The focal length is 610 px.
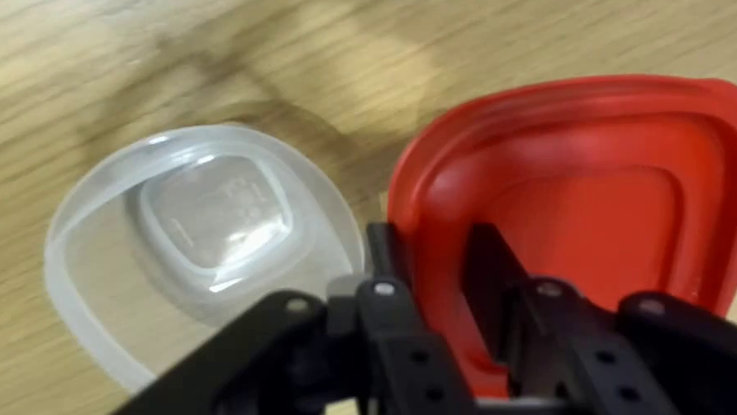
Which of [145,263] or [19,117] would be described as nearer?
[19,117]

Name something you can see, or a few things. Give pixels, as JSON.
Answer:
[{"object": "clear bowl", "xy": [211, 230]}]

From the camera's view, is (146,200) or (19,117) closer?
(19,117)

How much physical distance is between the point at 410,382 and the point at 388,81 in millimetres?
211

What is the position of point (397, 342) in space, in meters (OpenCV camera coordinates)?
(0.005, 0.023, 0.103)

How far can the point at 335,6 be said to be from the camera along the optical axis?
0.265 metres

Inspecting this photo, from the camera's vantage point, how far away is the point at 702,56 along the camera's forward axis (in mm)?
311

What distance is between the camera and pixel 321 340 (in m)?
0.118

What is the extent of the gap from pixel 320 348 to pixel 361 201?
195mm

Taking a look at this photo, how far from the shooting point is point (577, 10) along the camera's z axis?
288 millimetres

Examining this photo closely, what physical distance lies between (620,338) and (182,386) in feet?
0.241

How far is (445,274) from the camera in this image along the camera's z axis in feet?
0.561

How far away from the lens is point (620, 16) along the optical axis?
0.963ft

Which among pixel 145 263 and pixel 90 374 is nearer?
pixel 145 263

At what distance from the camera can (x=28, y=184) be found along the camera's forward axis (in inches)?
10.76

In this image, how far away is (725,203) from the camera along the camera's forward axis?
18.3 cm

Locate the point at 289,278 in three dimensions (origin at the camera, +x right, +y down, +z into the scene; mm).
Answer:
(-42, 37, 315)

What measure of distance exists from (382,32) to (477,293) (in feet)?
0.509
